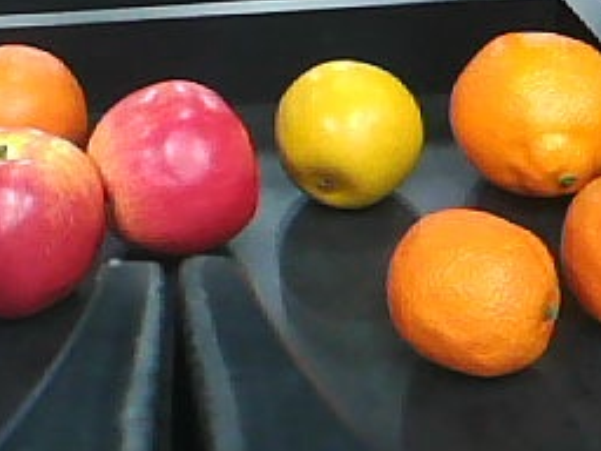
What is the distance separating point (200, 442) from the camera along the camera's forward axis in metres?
0.09

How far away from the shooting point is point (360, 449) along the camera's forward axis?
86mm

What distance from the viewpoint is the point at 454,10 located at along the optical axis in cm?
77.9

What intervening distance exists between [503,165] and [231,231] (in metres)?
0.15

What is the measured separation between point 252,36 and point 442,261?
0.987ft

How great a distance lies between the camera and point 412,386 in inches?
21.74

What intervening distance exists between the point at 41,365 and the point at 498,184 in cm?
27.7

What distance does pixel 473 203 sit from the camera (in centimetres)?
68.7

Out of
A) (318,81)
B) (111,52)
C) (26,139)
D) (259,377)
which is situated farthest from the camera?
(111,52)

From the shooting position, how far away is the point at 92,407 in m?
0.09

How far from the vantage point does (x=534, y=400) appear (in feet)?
1.78

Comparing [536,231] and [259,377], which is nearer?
[259,377]

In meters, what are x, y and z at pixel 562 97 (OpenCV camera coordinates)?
(0.138, -0.069, 0.642)

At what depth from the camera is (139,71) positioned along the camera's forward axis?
0.79m

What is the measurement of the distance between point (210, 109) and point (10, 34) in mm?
225

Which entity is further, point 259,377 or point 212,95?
point 212,95

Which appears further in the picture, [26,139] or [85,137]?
[85,137]

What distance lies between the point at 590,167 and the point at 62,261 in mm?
284

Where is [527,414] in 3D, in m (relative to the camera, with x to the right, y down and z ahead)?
(0.095, 0.079, 0.536)

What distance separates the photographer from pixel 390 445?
52.1 cm

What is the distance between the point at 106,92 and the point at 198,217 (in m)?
0.22

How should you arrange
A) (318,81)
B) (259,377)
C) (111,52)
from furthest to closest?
(111,52) → (318,81) → (259,377)

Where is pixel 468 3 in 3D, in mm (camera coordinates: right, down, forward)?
(111, -146, 777)
